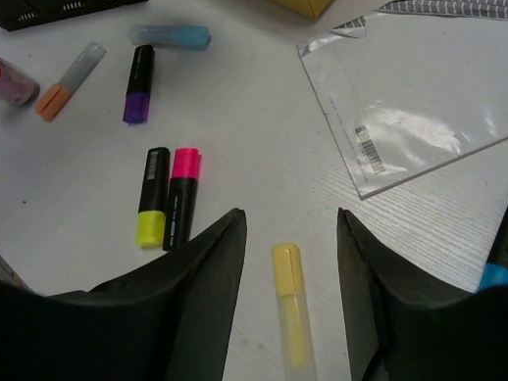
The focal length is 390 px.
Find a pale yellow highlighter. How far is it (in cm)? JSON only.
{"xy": [285, 254], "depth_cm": 33.1}
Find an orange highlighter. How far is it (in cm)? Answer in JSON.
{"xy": [57, 96], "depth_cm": 48.0}
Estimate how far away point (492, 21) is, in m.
0.363
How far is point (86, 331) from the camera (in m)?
0.047
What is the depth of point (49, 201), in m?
0.441
